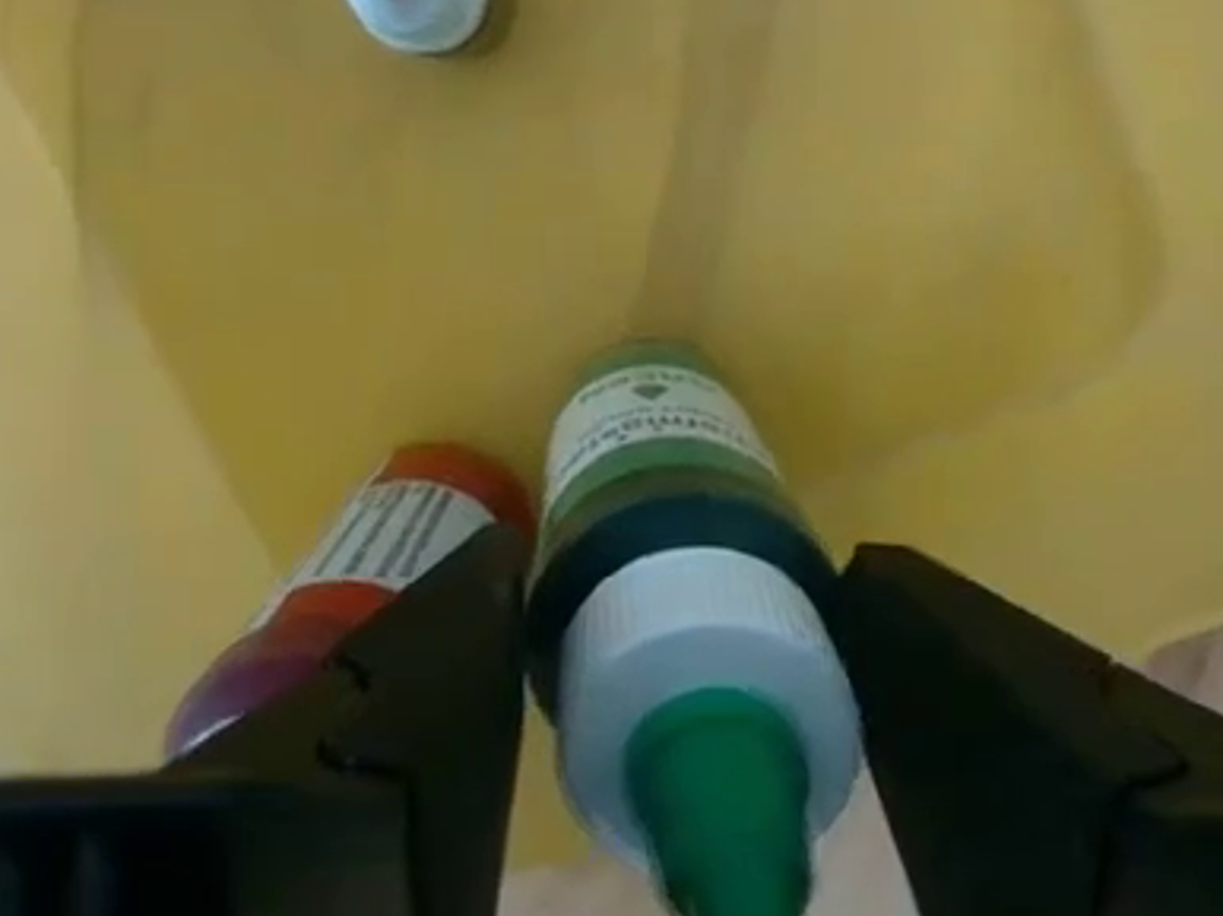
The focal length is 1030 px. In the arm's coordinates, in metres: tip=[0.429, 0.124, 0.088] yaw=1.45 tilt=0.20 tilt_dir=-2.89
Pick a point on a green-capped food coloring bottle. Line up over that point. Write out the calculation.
Green-capped food coloring bottle: pixel (679, 594)
Spot straight below the gripper: (699, 575)
Offset right in the image ≈ -0.002 m
Offset up in the image ≈ 0.005 m
Image right, in the arm's axes = (cos(yaw), sin(yaw)) = (cos(1.45), sin(1.45)) = (0.121, 0.993)
Image up, in the arm's axes = (-sin(yaw), cos(yaw)) = (-0.993, 0.121)
Move = offset right · image right + offset up · image up = -0.002 · (0.121, 0.993) + 0.005 · (-0.993, 0.121) = (-0.005, -0.001) m
New position = tip + move = (0.429, 0.124) + (-0.005, -0.001) = (0.424, 0.123) m
Distance to move = √((-0.005)² + (-0.001)²) = 0.005 m
Lined up before the move (within 0.02 m)? 0.005 < 0.02, so yes
